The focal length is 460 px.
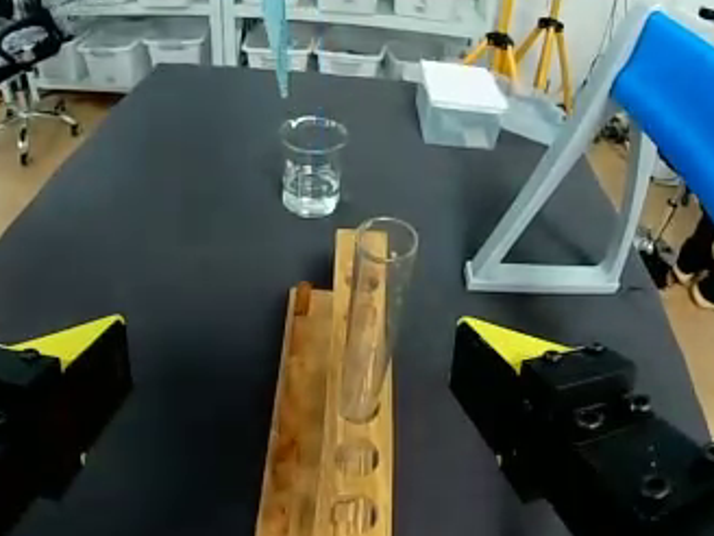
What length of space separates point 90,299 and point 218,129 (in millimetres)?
299

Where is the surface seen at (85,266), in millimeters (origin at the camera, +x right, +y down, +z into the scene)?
(-247, 9, 374)

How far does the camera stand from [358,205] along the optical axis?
48.0 cm

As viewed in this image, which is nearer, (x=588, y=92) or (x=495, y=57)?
(x=588, y=92)

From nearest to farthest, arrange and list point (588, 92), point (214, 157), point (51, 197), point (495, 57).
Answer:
1. point (588, 92)
2. point (51, 197)
3. point (214, 157)
4. point (495, 57)

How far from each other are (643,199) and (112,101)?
2385mm

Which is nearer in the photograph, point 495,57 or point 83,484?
point 83,484

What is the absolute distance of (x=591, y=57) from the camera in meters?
2.159

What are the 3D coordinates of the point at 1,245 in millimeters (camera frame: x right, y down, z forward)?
(-359, -3, 368)

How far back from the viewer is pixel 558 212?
0.501 metres

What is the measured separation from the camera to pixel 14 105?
182.4 centimetres

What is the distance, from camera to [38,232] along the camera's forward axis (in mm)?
391

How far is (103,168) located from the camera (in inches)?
18.55

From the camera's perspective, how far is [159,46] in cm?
177.5

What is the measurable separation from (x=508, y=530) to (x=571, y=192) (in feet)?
1.342

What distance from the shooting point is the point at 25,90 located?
1709 mm

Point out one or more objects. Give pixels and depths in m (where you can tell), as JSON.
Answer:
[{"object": "clear test tube", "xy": [373, 314]}, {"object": "glass beaker", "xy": [312, 166]}, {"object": "wooden rack", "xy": [327, 467], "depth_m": 0.210}]

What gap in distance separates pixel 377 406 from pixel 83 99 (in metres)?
2.482
